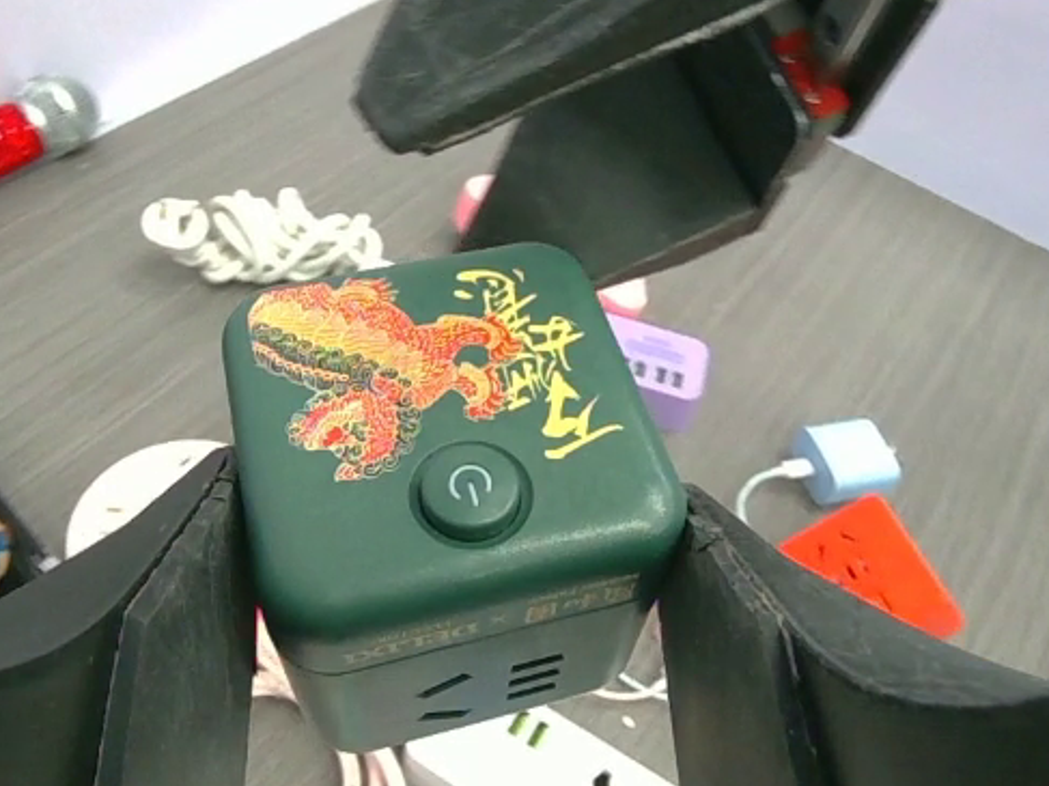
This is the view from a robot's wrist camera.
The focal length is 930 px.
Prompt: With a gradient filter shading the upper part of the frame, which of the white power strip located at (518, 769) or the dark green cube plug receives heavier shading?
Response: the dark green cube plug

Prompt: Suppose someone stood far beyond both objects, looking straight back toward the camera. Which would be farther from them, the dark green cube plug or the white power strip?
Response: the dark green cube plug

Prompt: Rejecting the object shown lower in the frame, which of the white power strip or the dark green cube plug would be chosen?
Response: the dark green cube plug

